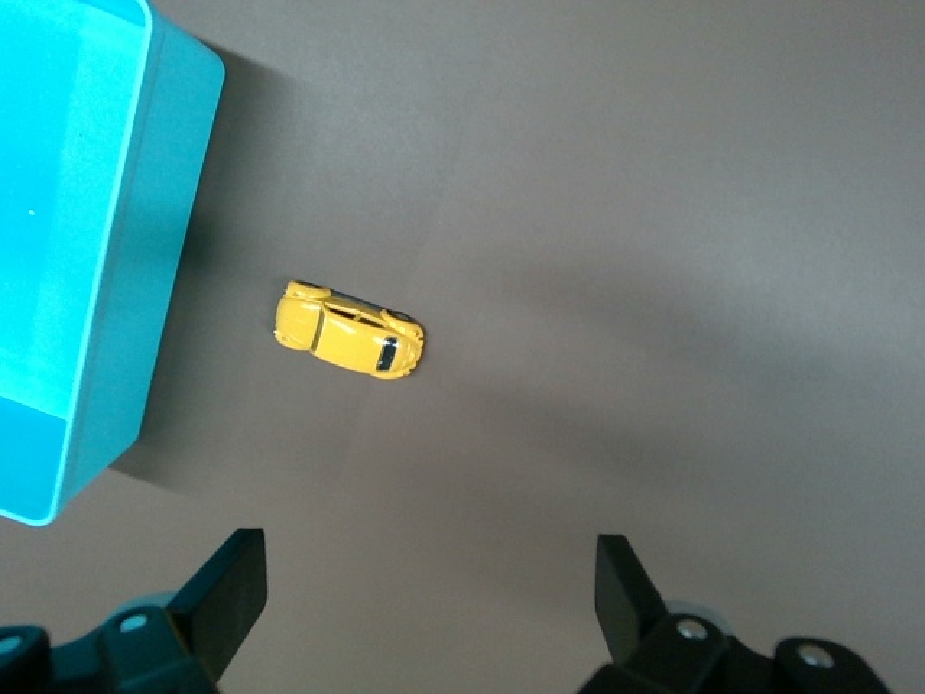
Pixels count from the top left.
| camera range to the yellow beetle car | 0.378 meters |
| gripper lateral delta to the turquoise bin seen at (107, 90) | left 0.232 meters |
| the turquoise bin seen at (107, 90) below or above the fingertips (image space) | above |
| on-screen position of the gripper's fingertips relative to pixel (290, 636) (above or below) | above |
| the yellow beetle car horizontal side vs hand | left |
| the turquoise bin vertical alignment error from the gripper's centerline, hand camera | up 0.220 meters |
